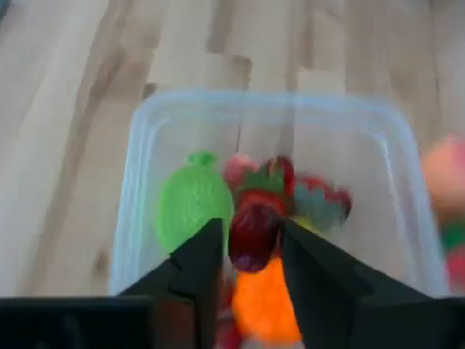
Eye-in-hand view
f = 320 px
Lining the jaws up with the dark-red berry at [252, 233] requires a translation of 1mm to the left and 4mm up.
